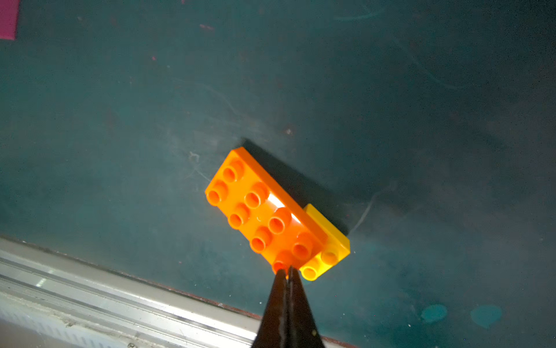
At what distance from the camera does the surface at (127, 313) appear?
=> about 19.2 centimeters
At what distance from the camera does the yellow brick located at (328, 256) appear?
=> about 9.9 centimeters
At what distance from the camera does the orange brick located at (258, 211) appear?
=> about 9.7 centimeters
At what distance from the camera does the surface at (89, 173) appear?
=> about 13.4 centimeters
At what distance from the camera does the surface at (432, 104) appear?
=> about 8.5 centimeters
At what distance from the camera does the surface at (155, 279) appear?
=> about 16.6 centimeters
